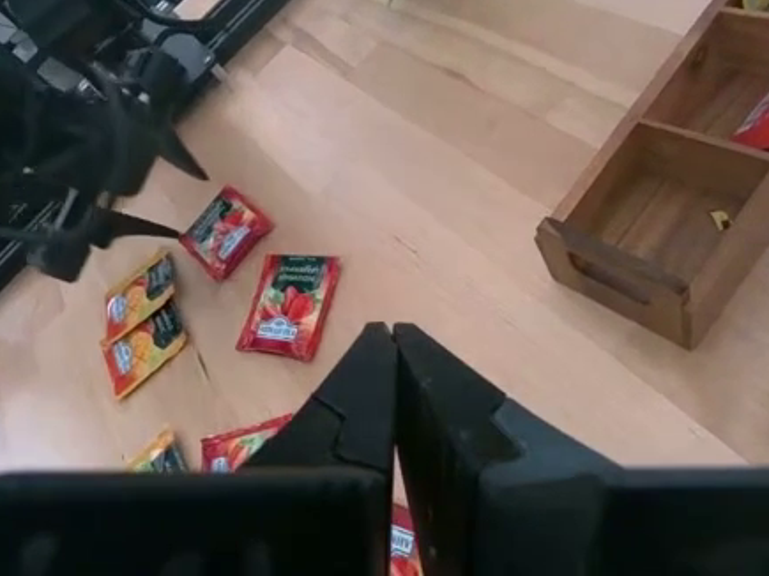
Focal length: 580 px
Input: From the camera's perspective, does the hand sit right or left of the red tea sachet at 232,446?
Options: left | right
Output: right
Input: In the camera frame, which vertical direction should the end effector take to avoid the red tea sachet at 232,446: down or up?
Options: up | down
Output: up
Input: Horizontally speaking, would a leftward step take the gripper toward the red packet at 283,325?
Options: No | Yes
Output: Yes
